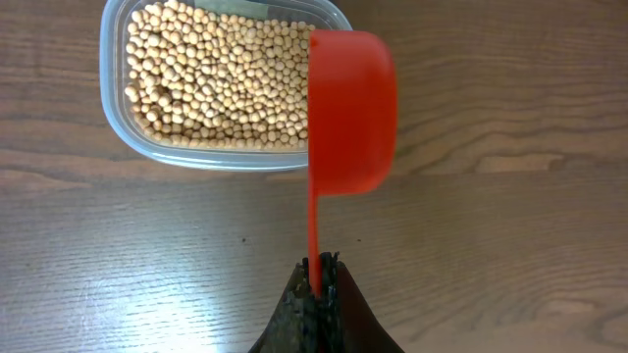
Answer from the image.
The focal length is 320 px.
Input: Do you think the spot at (122, 154) or the spot at (470, 145) is closer to the camera? Reply in plain English.
Output: The spot at (122, 154) is the nearer one.
Input: Which has more distance from the camera: the spot at (520, 301) or the spot at (285, 98)? Reply in plain English.
Output: It would be the spot at (520, 301).
Input: The spot at (530, 179) and the spot at (242, 263): which of them is farther from the lens? Reply in plain English.
Output: The spot at (530, 179) is more distant.
Input: Where along the depth axis is the spot at (342, 301), counting from the camera? Reply in plain English.
Output: That's 0.069 metres.
Input: how far between the spot at (520, 301) and the spot at (470, 145)
Reply in plain English.
Output: About 0.202 metres, straight-line.
Input: What's the as-the-crow-flies distance from the spot at (122, 154) to the spot at (342, 301)? Reply in plain English.
Output: approx 0.247 metres
